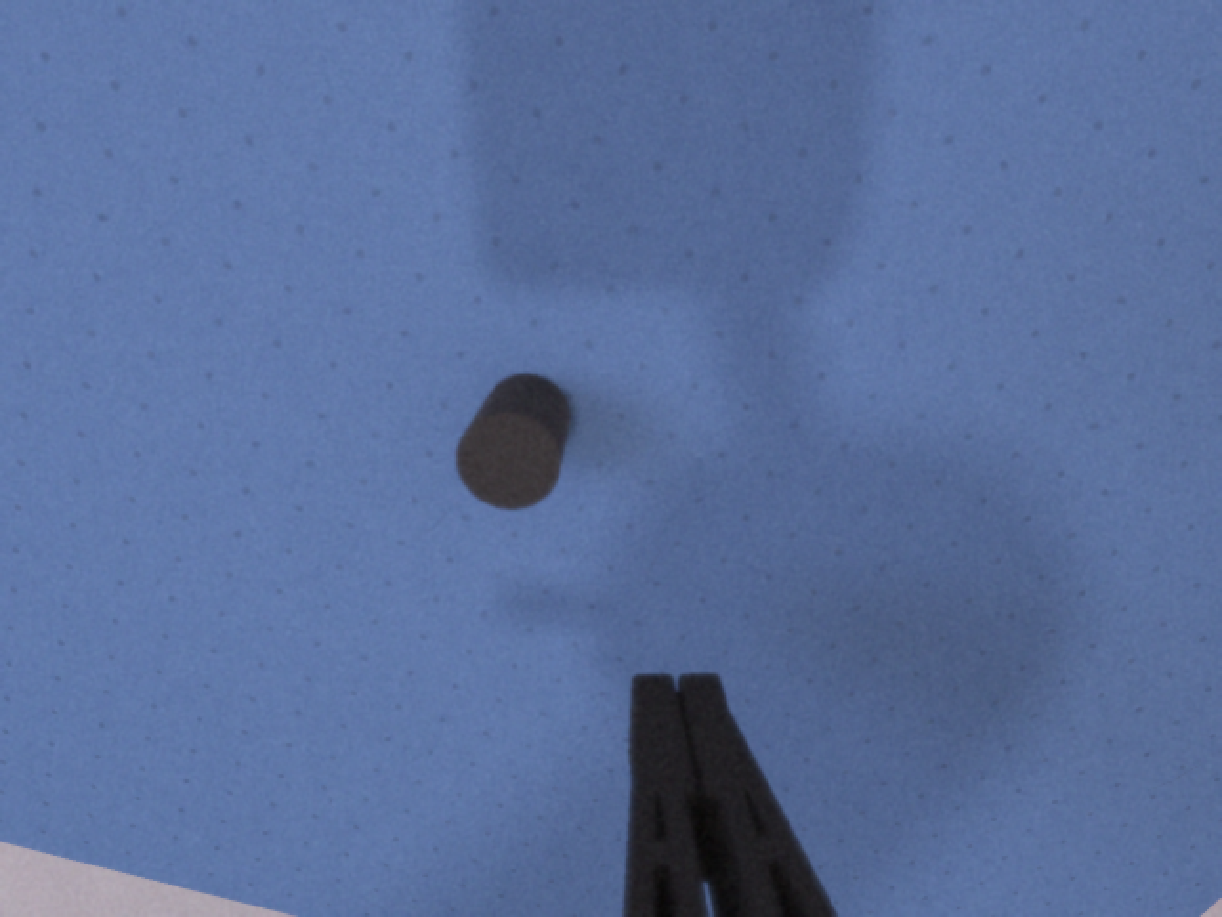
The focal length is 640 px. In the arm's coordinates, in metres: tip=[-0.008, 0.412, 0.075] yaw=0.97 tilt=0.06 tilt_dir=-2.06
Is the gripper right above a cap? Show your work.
Cap: at (516, 444)
Where the gripper would land: (656, 571)
Error right in the picture ≈ -0.025 m
Error up in the picture ≈ 0.039 m
Picture right, in the arm's axes = (cos(yaw), sin(yaw)) = (cos(0.97), sin(0.97)) = (0.565, 0.825)
Picture up, in the arm's axes = (-sin(yaw), cos(yaw)) = (-0.825, 0.565)
Move = error right × picture right + error up × picture up = -0.025 × (0.565, 0.825) + 0.039 × (-0.825, 0.565) = (-0.046, 0.001) m
New position = tip + move = (-0.008, 0.412) + (-0.046, 0.001) = (-0.054, 0.413) m
Length of the move = √((-0.046)² + 0.001²) = 0.046 m
Lined up (within 0.02 m)? 0.046 ≥ 0.02, so no
